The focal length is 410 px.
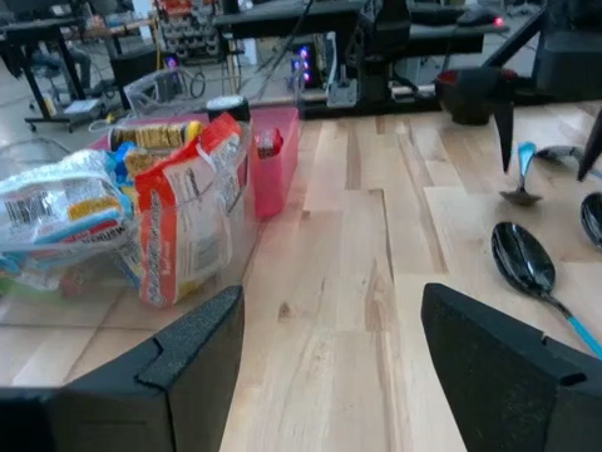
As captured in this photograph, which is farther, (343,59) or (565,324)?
(343,59)

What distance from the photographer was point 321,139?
0.617m

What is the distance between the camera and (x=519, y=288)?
0.297 m

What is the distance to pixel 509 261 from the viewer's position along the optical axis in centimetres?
30.2

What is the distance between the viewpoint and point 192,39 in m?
3.416

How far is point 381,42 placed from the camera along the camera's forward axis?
2.031 feet

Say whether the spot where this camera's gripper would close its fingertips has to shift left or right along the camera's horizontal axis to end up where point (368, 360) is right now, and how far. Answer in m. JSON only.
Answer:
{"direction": "right", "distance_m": 0.034}

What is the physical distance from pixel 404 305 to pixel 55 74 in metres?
3.996

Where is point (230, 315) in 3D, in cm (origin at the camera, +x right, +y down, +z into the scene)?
(-1.5, 2.0, 8.8)

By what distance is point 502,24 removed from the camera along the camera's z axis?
1.021 meters

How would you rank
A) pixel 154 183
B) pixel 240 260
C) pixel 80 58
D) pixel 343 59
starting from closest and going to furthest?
pixel 154 183, pixel 240 260, pixel 343 59, pixel 80 58

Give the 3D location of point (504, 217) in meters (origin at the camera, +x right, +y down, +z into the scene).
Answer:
(0.194, -0.008, 0.388)

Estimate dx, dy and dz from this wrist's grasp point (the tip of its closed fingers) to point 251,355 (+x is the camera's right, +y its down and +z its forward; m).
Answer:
(-0.042, 0.067, 0.163)

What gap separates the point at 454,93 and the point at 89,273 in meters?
0.526

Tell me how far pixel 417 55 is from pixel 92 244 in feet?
3.306

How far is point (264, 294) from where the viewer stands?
1.067 feet

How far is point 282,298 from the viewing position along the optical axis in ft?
1.050

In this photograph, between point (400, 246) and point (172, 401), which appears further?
point (400, 246)

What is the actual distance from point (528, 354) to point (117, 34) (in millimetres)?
3779

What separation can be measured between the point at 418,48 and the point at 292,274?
91.9cm

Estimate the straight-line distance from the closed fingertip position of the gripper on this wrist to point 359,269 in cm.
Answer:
23.7

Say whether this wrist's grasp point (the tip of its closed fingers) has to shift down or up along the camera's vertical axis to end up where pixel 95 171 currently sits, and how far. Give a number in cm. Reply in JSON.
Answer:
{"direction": "up", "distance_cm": 6.4}

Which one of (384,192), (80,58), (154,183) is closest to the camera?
(154,183)

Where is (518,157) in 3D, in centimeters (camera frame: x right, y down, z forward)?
(25.9, -8.1, 48.4)

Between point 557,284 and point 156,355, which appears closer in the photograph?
point 156,355

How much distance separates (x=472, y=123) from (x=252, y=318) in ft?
1.563

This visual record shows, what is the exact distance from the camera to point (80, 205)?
0.995 feet
